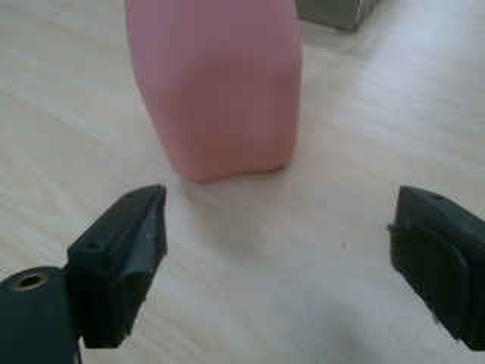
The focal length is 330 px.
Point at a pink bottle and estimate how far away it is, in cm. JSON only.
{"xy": [215, 49], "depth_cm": 11.4}
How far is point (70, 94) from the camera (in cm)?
23.6
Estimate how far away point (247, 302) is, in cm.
14.3
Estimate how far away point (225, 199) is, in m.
0.175
